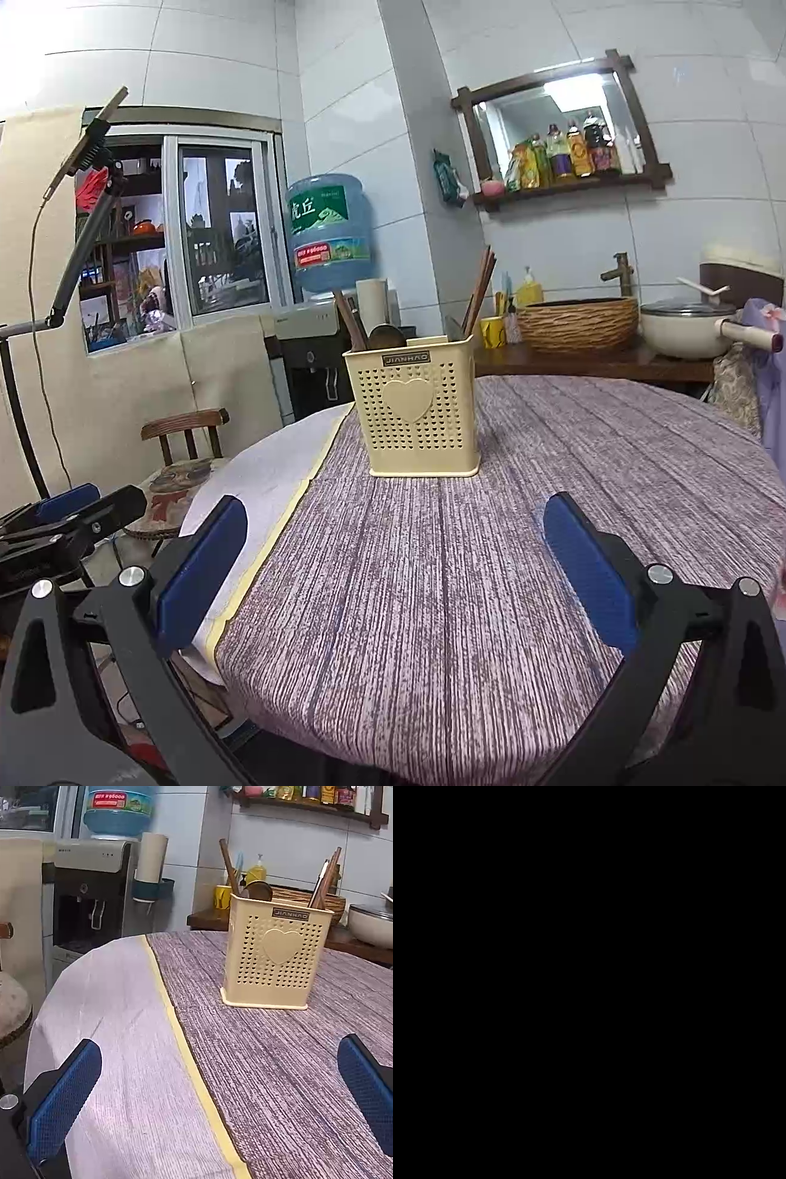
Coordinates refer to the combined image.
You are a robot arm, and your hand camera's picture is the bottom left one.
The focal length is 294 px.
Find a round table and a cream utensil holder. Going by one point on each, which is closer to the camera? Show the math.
Round table: pixel (314, 1089), depth ~ 25.7 cm
Cream utensil holder: pixel (273, 959), depth ~ 39.7 cm
Compare the depths: 25.7 < 39.7
Closer to the camera: round table
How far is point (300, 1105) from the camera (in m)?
0.235
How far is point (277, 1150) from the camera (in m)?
0.183
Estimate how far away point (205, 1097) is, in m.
0.235
